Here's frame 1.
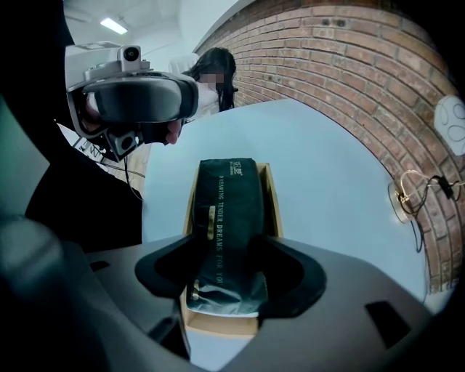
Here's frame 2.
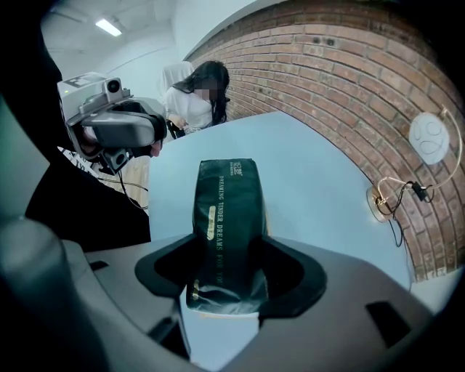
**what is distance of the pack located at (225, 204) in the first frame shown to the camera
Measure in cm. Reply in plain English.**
From the lens, the pack located at (225, 204) in the first frame shown is about 11 centimeters away.

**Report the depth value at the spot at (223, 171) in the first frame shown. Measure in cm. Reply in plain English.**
Looking through the camera, the spot at (223, 171) in the first frame shown is about 12 centimeters away.

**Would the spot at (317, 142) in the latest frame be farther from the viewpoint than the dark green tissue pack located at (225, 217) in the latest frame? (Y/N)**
Y

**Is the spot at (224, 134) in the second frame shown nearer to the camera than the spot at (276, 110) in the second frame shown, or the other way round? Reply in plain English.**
Between the spot at (276, 110) in the second frame shown and the spot at (224, 134) in the second frame shown, the one closer to the camera is the spot at (224, 134) in the second frame shown.

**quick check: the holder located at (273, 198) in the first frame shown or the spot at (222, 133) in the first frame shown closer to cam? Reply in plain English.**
Depth-wise, of the holder located at (273, 198) in the first frame shown and the spot at (222, 133) in the first frame shown, the nearer is the holder located at (273, 198) in the first frame shown.

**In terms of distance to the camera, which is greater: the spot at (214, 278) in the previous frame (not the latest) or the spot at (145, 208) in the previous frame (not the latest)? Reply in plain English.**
For the spot at (214, 278) in the previous frame (not the latest) versus the spot at (145, 208) in the previous frame (not the latest), the deeper object is the spot at (145, 208) in the previous frame (not the latest).

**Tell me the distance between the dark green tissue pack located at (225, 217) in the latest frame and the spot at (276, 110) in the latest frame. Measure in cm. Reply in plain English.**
The segment joining the dark green tissue pack located at (225, 217) in the latest frame and the spot at (276, 110) in the latest frame has a length of 83 centimeters.

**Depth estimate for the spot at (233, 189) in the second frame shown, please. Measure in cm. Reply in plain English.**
Seen from the camera, the spot at (233, 189) in the second frame shown lies at a depth of 11 centimeters.

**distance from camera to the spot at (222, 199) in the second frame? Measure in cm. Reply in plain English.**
The camera is separated from the spot at (222, 199) in the second frame by 11 centimeters.

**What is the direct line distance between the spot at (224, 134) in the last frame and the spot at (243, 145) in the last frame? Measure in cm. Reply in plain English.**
Measured in 3D, the distance from the spot at (224, 134) in the last frame to the spot at (243, 145) in the last frame is 12 centimeters.

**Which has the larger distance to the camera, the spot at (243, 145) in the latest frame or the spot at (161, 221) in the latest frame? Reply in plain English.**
For the spot at (243, 145) in the latest frame versus the spot at (161, 221) in the latest frame, the deeper object is the spot at (243, 145) in the latest frame.

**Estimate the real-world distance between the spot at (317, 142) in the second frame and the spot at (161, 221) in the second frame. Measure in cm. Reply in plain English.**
The segment joining the spot at (317, 142) in the second frame and the spot at (161, 221) in the second frame has a length of 68 centimeters.

